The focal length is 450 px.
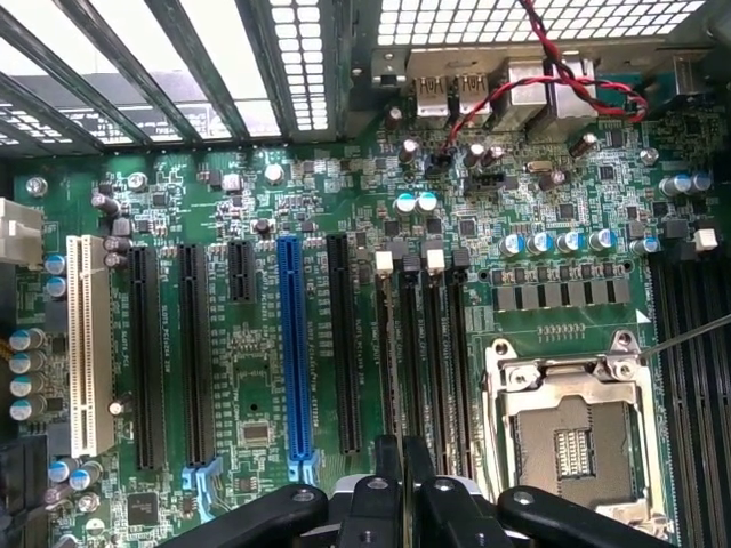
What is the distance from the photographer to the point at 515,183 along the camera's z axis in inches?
7.92

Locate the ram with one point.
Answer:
[402,453]

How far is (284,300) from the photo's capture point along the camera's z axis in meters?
0.185

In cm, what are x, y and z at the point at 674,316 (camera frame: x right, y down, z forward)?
(13.8, 1.7, 19.8)

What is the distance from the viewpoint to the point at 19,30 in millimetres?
113

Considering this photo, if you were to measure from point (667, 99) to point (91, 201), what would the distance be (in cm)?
25.0

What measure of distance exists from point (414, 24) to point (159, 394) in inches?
6.79

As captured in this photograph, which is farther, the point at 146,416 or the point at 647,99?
the point at 647,99

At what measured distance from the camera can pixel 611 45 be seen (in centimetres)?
17.1

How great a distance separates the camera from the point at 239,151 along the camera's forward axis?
19.7 centimetres

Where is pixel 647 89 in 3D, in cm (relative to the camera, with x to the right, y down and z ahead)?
(12.7, -8.5, 20.0)

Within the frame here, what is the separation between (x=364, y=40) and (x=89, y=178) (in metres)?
0.130

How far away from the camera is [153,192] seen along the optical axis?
193 millimetres

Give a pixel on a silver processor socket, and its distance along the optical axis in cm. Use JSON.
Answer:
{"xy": [571, 441], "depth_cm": 19.3}

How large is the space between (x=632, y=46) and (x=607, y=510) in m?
0.190

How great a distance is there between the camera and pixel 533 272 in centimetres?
19.9

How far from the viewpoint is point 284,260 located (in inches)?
7.30
